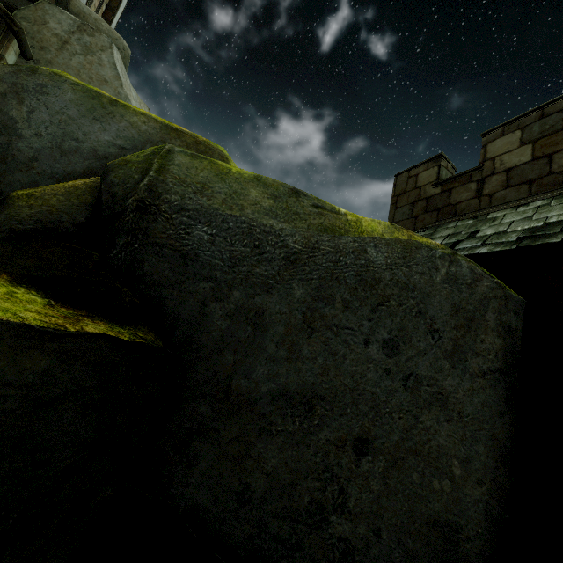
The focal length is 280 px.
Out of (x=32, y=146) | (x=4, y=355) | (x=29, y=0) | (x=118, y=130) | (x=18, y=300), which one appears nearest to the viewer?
(x=4, y=355)

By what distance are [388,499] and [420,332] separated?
1642 millimetres

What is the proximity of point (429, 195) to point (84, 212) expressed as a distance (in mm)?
6764

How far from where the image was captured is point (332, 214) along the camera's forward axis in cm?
326

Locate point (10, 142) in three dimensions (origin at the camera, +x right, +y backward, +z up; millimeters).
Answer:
(-3303, -3438, 1703)

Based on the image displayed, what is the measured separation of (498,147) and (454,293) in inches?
174

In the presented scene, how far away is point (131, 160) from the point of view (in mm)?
2836

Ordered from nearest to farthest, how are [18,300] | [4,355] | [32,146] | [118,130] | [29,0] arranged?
[4,355], [18,300], [32,146], [118,130], [29,0]

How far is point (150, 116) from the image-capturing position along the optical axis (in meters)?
4.18

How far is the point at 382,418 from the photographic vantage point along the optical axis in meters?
2.82

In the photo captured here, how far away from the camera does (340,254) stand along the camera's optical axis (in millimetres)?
2977

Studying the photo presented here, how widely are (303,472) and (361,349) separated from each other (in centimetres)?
130

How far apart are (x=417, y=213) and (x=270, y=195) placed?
16.5 feet

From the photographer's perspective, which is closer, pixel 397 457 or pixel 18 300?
pixel 18 300

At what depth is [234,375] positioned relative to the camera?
2777 millimetres

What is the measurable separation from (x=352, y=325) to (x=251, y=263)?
48.2 inches

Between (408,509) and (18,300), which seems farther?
(408,509)

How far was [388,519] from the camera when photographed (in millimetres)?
2670

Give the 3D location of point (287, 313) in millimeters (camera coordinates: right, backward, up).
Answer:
(58, -2854, -325)

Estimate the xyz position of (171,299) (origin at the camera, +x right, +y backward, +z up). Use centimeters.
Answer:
(-102, -262, -17)

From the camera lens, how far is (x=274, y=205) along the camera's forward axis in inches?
118

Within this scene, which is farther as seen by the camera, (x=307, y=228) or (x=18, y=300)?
(x=307, y=228)

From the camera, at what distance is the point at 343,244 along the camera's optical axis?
3.00 m
